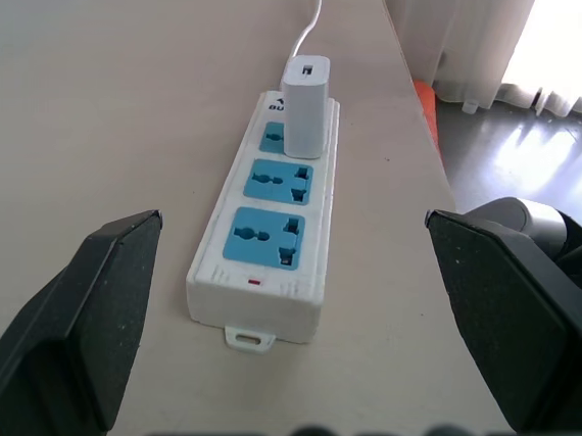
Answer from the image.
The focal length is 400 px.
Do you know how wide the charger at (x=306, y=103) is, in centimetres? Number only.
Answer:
2.0
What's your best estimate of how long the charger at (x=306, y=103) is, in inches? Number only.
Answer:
2.3
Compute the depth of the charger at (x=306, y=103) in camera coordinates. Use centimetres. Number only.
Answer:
20.6
